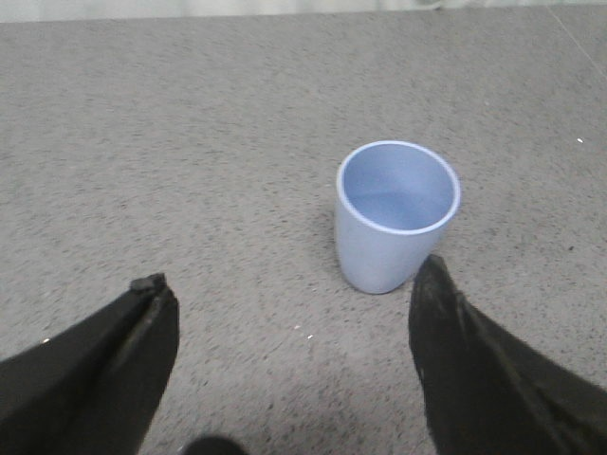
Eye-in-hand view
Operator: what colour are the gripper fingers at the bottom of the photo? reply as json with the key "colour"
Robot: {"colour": "black"}
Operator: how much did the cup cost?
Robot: i can't tell the cup's price from a photo.
Operator: Tell me by how much point 557,200 is farther from the camera than point 365,158. (Unit: millimeters)
Robot: 106
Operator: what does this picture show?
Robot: a light blue cup stands on a speckled grey surface, with dark gripper fingers reaching in from the bottom of the view.
Operator: What distance separates the blue cup at 394,216 from the camera, in millimeters?
Robot: 361
